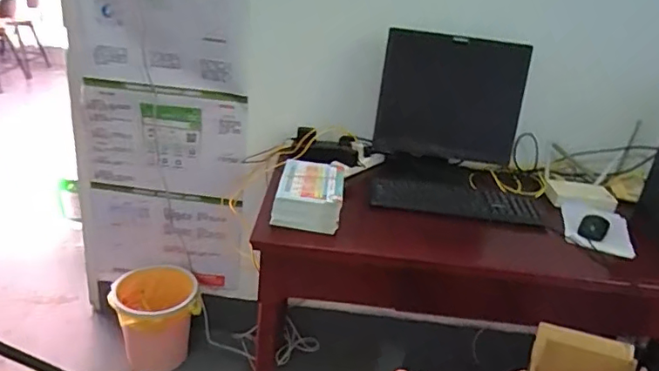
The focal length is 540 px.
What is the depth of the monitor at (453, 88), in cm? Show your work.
Edge pixels: (379, 88), (522, 106)
True span ~ 39.1 cm
Span in the image = sqrt((522 - 379)**2 + (106 - 88)**2) = 144 px
Depth = focal length * true span / span in the image = 540 * 39.1 / 144 = 146.6 cm
